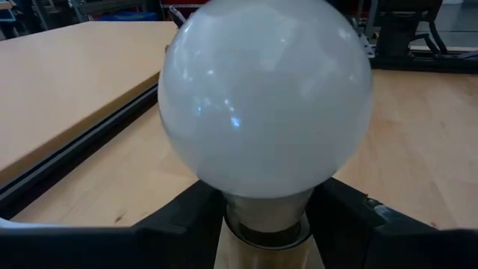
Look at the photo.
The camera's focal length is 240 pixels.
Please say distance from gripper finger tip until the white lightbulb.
6.3 cm
